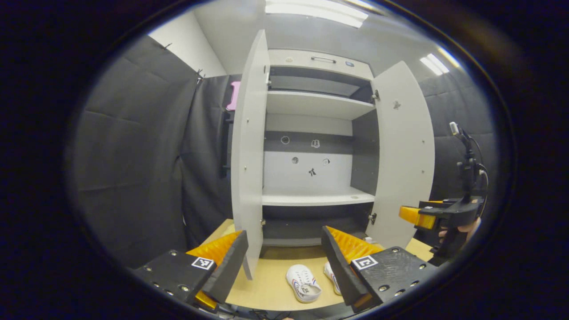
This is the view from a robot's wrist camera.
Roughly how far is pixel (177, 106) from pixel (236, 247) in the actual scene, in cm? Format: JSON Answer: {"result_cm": 107.8}
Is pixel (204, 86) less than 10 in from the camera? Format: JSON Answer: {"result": false}
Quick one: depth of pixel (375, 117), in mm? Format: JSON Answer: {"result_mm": 526}
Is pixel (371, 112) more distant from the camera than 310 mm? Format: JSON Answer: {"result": true}
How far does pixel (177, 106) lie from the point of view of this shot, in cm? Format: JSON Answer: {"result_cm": 71.8}
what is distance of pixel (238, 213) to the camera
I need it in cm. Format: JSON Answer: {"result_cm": 22.5}
